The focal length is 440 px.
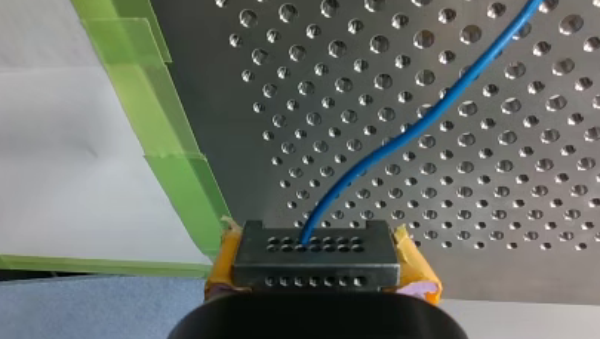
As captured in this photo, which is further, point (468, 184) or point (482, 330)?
point (482, 330)

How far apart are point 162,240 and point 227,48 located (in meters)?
0.206

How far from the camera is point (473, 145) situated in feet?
0.798

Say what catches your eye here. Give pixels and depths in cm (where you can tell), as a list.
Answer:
- thin blue plastic-sheathed cable (406, 136)
- perforated metal table (214, 65): 24.1 cm
- green tape (172, 148): 29.1 cm

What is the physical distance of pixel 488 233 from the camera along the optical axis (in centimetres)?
28.8

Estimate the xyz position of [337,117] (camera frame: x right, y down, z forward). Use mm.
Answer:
(21, -29, 247)

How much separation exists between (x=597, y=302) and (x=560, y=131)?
168 mm

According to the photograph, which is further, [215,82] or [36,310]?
[36,310]

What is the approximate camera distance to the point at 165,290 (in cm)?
43.7

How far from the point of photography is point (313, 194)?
295 mm

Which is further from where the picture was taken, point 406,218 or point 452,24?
point 406,218

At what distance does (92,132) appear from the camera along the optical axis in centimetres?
29.9

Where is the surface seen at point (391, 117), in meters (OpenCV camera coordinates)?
(0.050, -0.028, 0.243)

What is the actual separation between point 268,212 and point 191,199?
57 millimetres

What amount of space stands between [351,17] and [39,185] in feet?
0.933

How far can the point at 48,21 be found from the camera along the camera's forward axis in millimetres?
245

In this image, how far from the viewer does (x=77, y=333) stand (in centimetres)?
47.8

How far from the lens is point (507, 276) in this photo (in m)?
0.315
